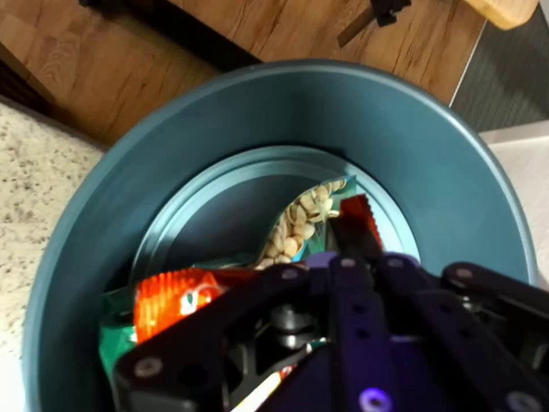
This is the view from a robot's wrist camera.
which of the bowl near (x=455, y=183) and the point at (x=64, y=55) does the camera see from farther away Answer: the point at (x=64, y=55)
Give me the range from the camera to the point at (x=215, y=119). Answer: 23.9 centimeters
